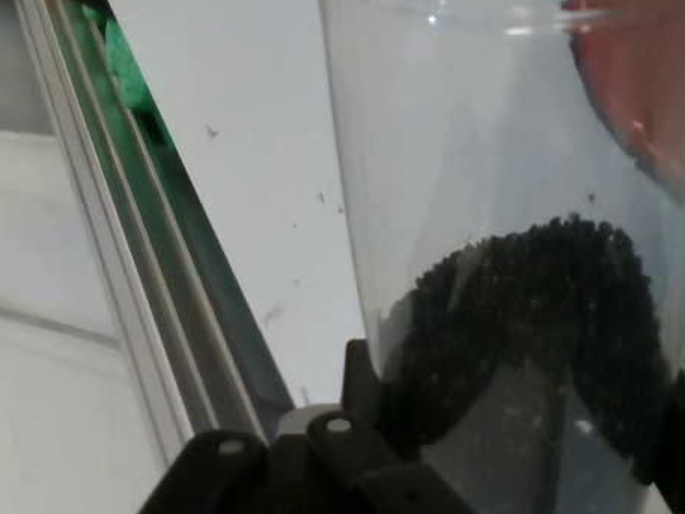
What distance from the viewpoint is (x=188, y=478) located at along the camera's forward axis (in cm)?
12.9

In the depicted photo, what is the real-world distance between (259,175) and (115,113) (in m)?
0.384

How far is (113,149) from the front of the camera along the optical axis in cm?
78.3

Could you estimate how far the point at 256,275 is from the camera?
0.493 metres

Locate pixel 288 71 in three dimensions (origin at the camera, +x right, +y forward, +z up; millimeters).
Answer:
(-28, 466, 96)

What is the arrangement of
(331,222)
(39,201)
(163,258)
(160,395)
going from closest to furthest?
(331,222) → (160,395) → (163,258) → (39,201)

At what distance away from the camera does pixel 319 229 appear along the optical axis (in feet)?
1.442

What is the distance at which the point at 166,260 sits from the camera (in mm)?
700

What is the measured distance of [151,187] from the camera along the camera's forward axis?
765 millimetres

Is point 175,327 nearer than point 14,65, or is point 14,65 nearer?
point 175,327

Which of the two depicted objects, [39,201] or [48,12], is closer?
[39,201]

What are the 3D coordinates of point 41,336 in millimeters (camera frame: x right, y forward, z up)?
(-229, 696, -61)

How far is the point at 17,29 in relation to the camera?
0.992 metres

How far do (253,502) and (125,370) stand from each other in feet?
1.917

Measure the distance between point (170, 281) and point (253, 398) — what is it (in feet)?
0.387

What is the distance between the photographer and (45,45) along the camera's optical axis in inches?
35.52

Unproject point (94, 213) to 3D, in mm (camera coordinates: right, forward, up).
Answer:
(-208, 763, 37)

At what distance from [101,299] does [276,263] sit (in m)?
0.313

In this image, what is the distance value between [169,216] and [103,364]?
0.131 m

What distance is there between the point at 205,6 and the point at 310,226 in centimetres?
19.0

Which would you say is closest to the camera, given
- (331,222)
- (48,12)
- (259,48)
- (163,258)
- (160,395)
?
(331,222)

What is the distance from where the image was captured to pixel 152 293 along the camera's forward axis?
0.668m

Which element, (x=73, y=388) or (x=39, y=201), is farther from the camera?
(x=39, y=201)
